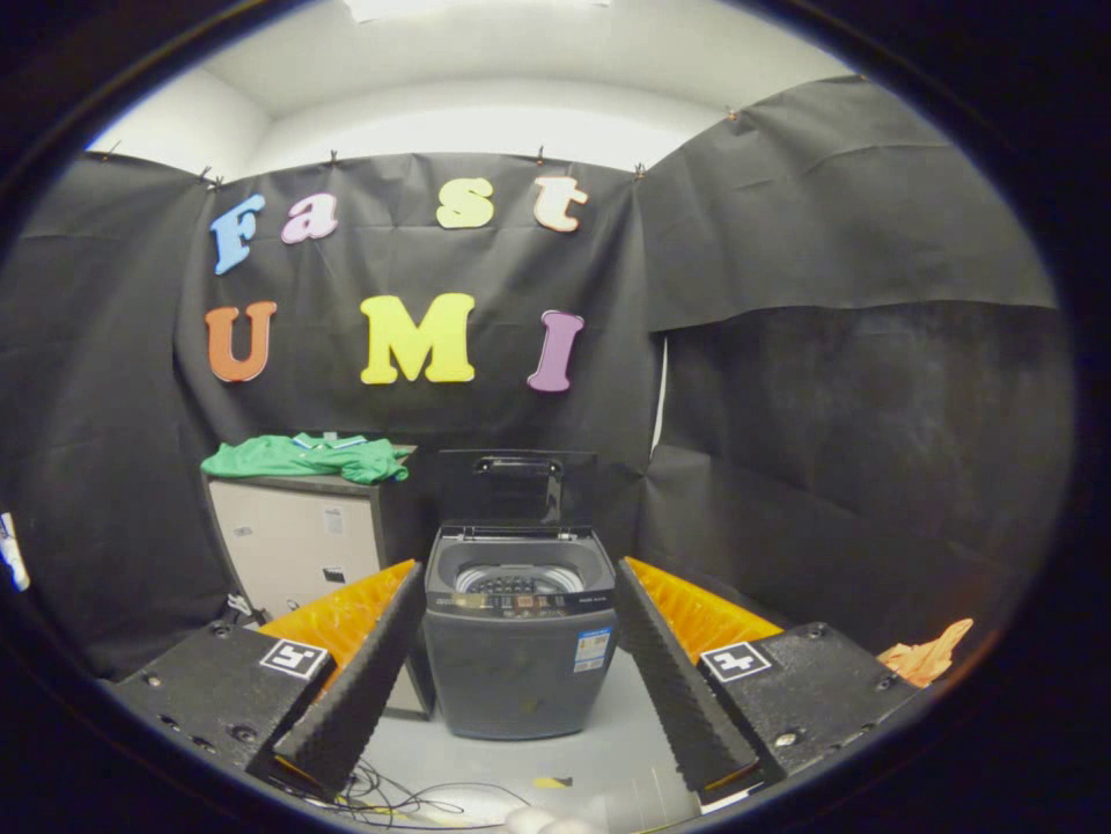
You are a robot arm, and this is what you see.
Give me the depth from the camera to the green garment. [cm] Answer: ~59.1 centimetres
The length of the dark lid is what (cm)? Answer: ~34.4 centimetres
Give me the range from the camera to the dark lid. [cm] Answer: ~82.7 centimetres
